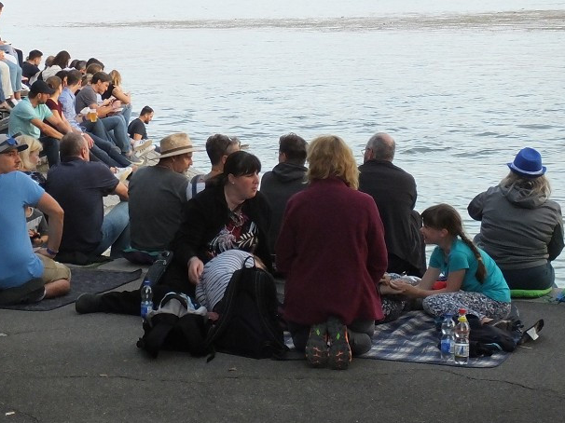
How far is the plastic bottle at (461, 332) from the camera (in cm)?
751.2
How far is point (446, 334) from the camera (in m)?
7.629
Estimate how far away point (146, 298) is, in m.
8.453
